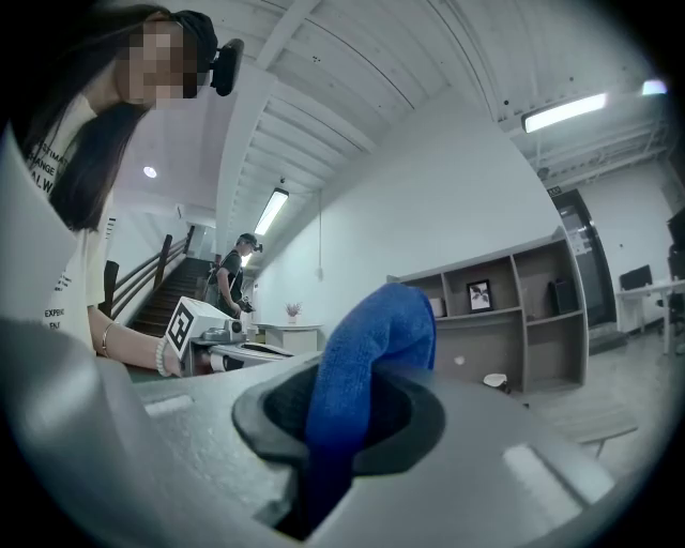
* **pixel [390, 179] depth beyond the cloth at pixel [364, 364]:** 1.17 m
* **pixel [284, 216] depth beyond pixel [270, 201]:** 0.95 m
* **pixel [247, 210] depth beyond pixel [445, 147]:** 1.65 m
